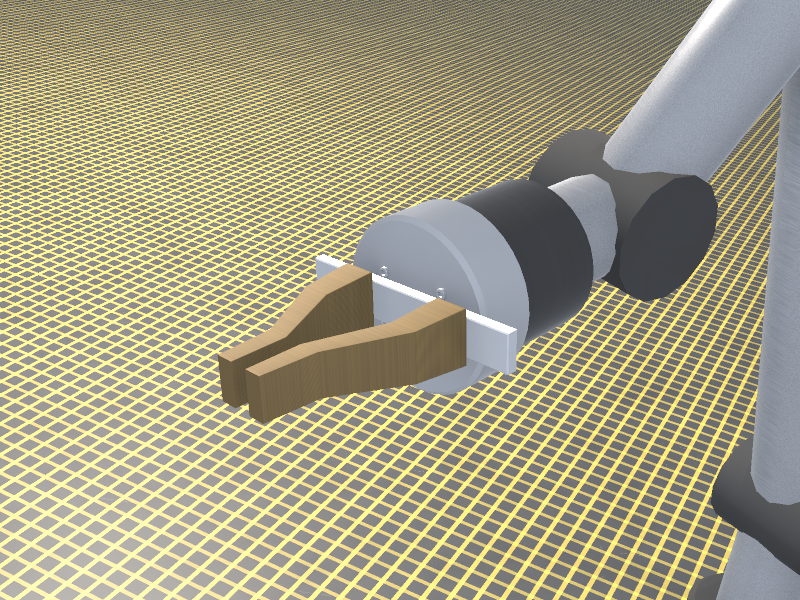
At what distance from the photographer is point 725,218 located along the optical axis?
62.12 inches

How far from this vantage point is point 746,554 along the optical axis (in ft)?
2.383

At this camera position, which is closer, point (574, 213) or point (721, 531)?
point (574, 213)

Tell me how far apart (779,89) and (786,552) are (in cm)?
31.6

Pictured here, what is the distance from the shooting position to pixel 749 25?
1.647 ft

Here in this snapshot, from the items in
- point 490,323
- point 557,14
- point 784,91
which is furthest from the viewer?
point 557,14

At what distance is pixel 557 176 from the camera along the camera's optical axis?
562mm

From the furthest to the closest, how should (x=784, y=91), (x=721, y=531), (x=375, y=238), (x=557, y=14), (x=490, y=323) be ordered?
(x=557, y=14) → (x=721, y=531) → (x=784, y=91) → (x=375, y=238) → (x=490, y=323)

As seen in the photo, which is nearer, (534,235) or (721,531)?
(534,235)

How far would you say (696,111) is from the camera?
52.0 cm

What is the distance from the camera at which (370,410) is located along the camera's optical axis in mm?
1006

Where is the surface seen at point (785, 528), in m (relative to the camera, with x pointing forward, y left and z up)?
(0.687, -0.242, -0.144)

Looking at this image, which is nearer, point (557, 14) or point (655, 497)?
point (655, 497)

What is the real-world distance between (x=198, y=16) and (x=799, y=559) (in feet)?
6.376

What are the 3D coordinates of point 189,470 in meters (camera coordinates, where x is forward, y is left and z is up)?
(0.893, 0.172, -0.139)

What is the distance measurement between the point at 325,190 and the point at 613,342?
496mm

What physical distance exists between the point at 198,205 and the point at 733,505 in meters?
0.868

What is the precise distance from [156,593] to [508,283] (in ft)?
1.411

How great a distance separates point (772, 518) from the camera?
694 mm

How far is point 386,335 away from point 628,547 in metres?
0.513

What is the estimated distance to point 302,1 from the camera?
8.506 ft

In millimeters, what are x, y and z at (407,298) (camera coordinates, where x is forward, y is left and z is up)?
(466, -3, 1)

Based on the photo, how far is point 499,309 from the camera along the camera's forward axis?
45.1 centimetres
